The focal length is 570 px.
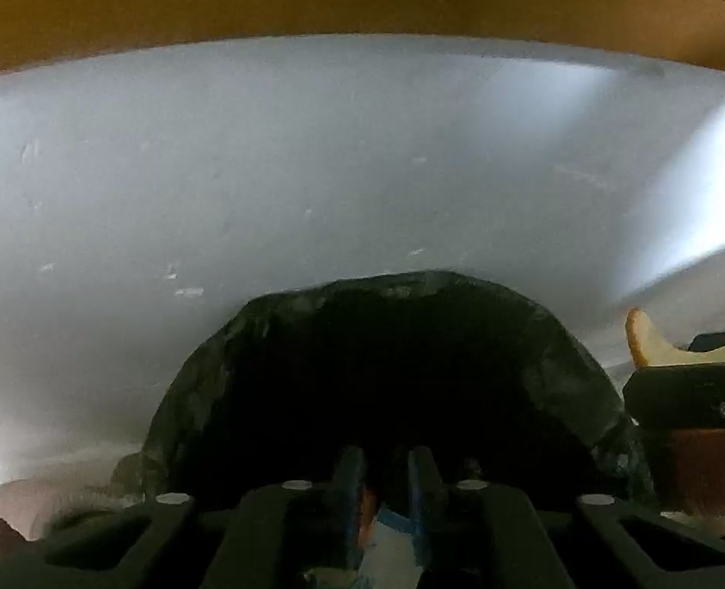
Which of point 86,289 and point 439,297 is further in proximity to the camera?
point 439,297

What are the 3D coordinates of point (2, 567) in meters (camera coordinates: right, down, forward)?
(-0.050, 0.037, 0.061)

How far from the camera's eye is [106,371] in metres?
0.307

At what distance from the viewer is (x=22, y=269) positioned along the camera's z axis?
20.1 centimetres

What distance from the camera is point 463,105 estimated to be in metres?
0.189

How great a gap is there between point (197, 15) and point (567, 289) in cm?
34.8

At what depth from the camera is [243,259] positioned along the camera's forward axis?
0.245 m

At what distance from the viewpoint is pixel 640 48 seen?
147 millimetres

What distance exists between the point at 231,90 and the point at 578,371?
234mm

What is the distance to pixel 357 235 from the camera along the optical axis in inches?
10.02

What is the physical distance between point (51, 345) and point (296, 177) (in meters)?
0.164

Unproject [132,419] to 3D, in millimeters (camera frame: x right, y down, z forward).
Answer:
(-165, 87, 380)

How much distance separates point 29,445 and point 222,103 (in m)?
0.352

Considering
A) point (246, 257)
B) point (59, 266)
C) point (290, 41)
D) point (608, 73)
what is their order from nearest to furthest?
point (290, 41) < point (608, 73) < point (59, 266) < point (246, 257)

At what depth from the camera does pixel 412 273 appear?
0.304 metres

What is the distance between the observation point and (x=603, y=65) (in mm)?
181

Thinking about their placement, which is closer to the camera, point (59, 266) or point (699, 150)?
point (59, 266)

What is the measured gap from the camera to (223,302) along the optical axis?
0.275 meters

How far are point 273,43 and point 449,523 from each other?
125 mm

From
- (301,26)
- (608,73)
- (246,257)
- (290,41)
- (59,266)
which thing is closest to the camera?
(301,26)

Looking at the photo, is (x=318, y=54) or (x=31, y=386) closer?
(x=318, y=54)

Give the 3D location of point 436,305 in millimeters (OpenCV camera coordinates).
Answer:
(40, 6, 310)

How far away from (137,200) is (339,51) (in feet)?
0.287
